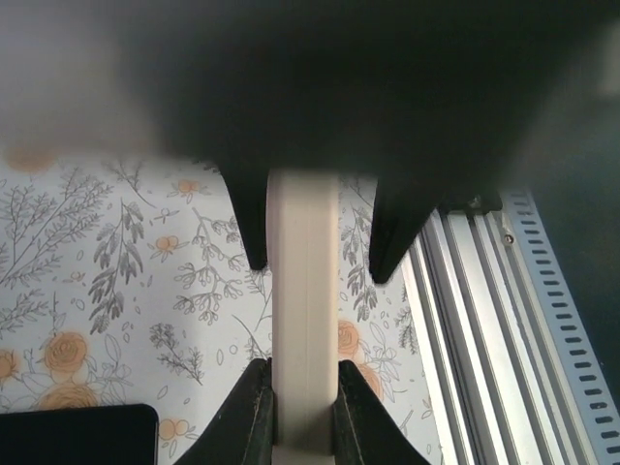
The distance from the camera to the surface at (x=543, y=326) is 387mm.
The scene depth at the surface at (x=535, y=336) is 381mm.
The surface at (x=130, y=203) lies at roughly 344mm from the camera.
Ranking the surface at (x=596, y=345) and the surface at (x=76, y=288) by depth, the farther comes out as the surface at (x=596, y=345).
